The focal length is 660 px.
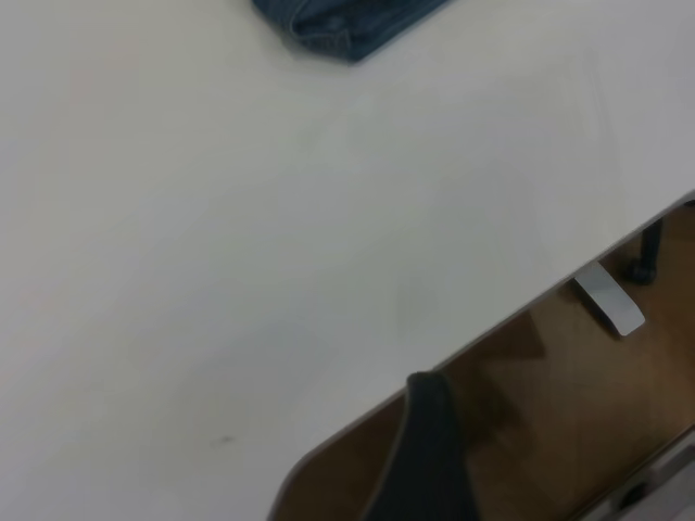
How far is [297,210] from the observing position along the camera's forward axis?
457mm

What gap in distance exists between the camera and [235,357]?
40.3 cm

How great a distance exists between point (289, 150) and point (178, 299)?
0.451ft

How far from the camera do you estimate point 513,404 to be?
4.297 ft

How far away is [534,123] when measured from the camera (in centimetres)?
50.3

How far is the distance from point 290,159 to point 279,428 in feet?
0.643

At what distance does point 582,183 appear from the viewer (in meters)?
0.477

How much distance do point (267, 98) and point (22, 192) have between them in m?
0.184

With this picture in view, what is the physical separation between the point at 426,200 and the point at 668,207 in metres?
0.170

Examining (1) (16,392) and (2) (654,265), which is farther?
(2) (654,265)

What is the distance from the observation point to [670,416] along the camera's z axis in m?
1.303

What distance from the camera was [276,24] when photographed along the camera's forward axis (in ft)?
1.760

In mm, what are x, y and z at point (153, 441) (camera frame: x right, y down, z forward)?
(-113, 97, 377)

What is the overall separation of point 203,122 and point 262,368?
0.199m

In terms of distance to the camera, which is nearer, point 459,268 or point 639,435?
point 459,268

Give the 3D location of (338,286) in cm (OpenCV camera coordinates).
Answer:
(-1.1, 1.1, 43.0)

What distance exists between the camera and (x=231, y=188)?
0.464m

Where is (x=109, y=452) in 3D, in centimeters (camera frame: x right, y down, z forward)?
(-13.7, 10.2, 37.3)

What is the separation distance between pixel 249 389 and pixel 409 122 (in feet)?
0.770

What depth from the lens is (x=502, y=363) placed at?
134.6cm

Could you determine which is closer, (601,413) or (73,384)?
(73,384)
